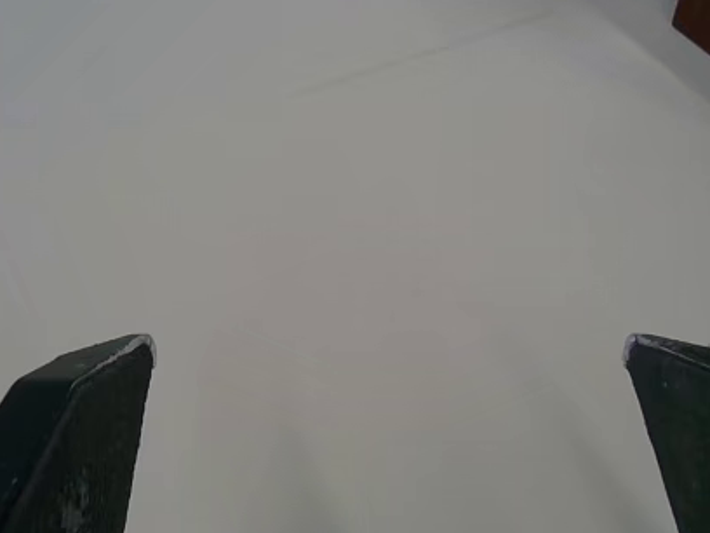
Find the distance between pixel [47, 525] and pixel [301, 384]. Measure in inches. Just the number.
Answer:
5.6
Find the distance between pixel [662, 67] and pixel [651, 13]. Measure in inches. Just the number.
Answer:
1.6
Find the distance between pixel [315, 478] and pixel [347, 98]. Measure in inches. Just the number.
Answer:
7.0
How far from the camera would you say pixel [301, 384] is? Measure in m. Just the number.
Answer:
0.204
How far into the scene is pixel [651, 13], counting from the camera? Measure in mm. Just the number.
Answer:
327
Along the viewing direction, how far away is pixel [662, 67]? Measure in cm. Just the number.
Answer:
30.2
